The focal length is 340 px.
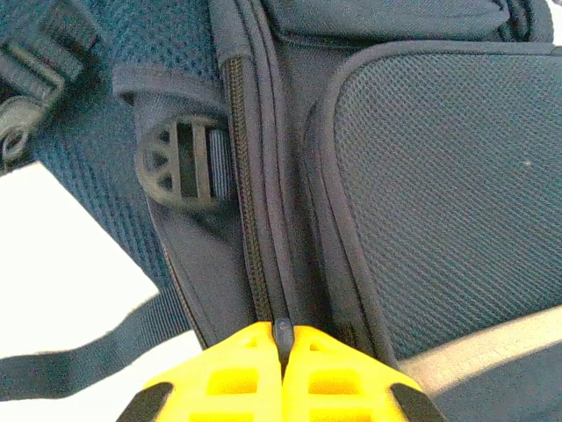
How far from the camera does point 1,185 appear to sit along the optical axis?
0.468 feet

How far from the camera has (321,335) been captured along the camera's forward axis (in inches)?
3.34

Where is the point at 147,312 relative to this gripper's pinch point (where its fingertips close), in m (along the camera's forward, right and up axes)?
(0.065, -0.064, -0.012)

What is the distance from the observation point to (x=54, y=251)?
149mm

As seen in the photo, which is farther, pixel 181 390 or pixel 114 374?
pixel 114 374

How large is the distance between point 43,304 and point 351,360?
140mm

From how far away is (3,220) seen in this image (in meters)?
0.143

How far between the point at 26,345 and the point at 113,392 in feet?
0.138

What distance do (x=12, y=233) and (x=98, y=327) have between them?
0.054 meters

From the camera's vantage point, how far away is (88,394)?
15.1 centimetres

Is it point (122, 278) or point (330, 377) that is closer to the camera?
point (330, 377)

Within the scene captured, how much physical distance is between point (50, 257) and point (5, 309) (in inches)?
1.03

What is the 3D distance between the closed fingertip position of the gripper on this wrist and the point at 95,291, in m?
0.105

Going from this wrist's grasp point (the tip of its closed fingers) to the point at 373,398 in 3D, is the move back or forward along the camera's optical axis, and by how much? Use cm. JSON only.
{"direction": "back", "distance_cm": 3.5}

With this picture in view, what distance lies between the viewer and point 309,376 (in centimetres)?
6.9

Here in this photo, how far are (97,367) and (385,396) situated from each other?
0.468 feet

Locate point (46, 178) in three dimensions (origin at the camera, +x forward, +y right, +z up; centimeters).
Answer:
(14.7, -10.3, 1.4)

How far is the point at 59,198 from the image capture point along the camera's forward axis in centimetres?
14.9

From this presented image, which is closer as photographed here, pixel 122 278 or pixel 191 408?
pixel 191 408

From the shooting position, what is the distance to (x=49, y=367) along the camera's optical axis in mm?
147

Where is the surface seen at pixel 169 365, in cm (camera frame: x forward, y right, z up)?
(16.1, -5.3, -7.3)

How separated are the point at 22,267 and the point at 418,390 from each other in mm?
159

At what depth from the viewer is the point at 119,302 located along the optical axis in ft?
0.514

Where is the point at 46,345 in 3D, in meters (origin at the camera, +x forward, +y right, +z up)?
(0.147, -0.102, -0.059)
